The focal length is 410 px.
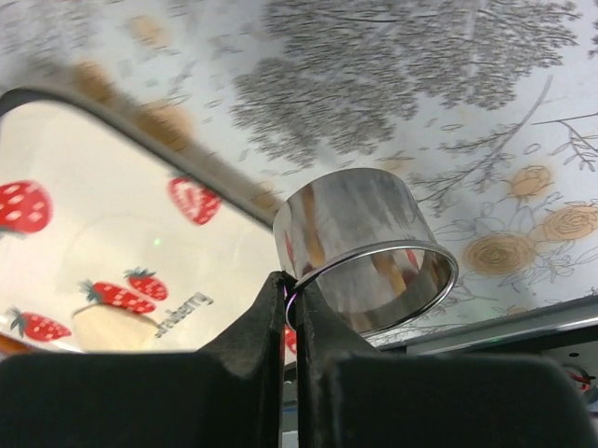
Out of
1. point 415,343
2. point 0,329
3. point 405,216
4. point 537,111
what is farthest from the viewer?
point 0,329

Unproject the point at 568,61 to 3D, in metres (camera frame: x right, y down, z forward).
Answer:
(0.104, -0.063, 0.156)

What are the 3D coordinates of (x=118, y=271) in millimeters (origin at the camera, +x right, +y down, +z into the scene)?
(-142, 37, 314)

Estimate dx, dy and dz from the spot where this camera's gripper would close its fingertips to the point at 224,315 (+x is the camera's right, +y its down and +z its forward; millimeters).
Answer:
(-60, 57, 189)

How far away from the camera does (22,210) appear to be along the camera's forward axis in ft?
0.912

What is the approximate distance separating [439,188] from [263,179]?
94 millimetres

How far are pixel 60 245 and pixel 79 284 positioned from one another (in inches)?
2.08

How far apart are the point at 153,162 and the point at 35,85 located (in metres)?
0.068

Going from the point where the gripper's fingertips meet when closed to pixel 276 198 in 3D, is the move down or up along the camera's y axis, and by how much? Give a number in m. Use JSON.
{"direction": "up", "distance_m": 0.035}

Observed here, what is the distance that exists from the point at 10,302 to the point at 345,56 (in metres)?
0.407

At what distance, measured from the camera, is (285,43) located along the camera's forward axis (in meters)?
0.168

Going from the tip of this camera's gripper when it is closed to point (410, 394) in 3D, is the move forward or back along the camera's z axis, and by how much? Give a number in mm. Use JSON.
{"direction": "back", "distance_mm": 117}

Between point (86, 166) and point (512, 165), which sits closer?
point (512, 165)

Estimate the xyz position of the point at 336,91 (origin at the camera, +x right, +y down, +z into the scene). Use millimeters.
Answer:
(17, -59, 180)

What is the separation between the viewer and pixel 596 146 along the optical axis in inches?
7.06

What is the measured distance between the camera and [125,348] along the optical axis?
16.61 inches

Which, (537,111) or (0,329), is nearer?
(537,111)

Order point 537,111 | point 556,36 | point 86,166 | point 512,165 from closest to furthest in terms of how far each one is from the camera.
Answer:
1. point 556,36
2. point 537,111
3. point 512,165
4. point 86,166

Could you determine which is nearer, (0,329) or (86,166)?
(86,166)

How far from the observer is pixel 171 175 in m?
0.229

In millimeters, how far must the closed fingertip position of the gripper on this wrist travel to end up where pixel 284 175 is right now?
85

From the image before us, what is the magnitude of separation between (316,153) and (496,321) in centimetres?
19.0

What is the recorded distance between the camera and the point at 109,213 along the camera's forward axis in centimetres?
26.4

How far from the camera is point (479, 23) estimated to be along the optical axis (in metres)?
0.152

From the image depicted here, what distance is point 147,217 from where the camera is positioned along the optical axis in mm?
260

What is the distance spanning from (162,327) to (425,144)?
0.957 ft

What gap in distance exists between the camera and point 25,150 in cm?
23.6
